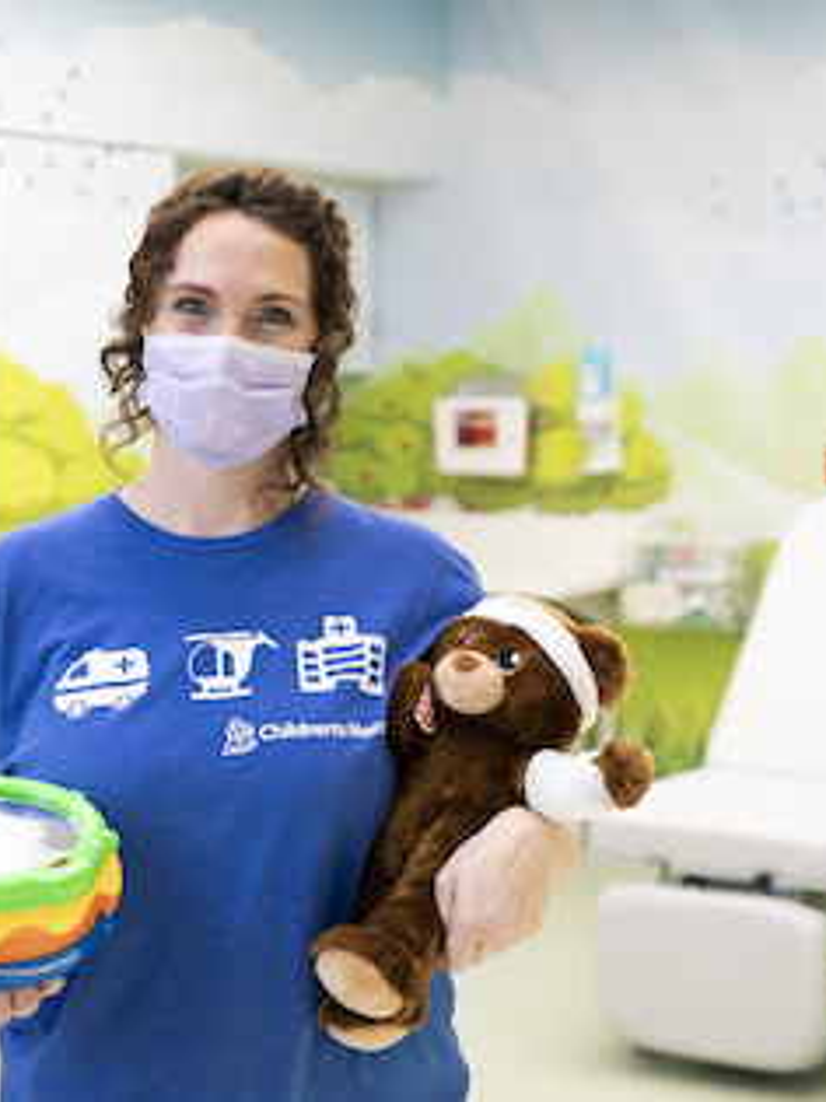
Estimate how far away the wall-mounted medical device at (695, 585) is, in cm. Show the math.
Opposite edges: (625, 580), (756, 587)
Real span ≈ 37.5 cm
Span in pixels = √((756 - 625)² + (587 - 580)²) = 131 px
Focal length ≈ 2040 px
Depth = focal length · real span / span in pixels = 2040 · 37.5 / 131 = 584.0 cm
